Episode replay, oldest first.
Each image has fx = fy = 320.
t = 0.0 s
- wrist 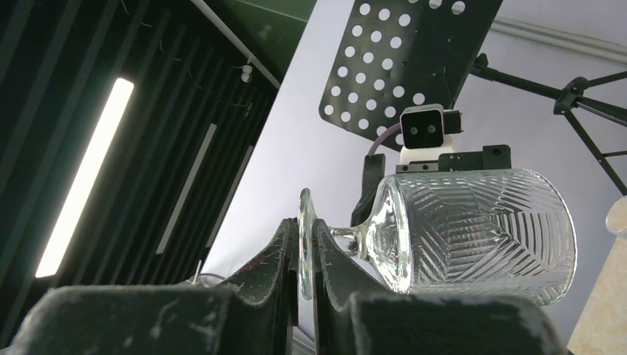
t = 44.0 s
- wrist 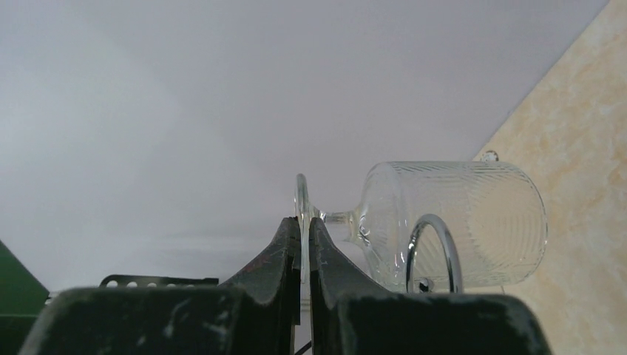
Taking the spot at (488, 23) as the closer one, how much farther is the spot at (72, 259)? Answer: by 41.7 cm
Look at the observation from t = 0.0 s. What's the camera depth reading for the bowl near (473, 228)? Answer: It's 17.4 cm away.
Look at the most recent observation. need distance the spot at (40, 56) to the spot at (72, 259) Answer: Somewhere around 60.8 cm.
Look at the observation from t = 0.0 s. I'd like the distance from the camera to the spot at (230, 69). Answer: Roughly 252.9 cm from the viewpoint.
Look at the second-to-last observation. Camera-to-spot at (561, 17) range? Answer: Around 73.8 cm.
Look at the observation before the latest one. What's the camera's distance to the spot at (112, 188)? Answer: Depth: 194.0 cm.
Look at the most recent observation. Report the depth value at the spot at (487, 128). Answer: It's about 53.1 cm away.
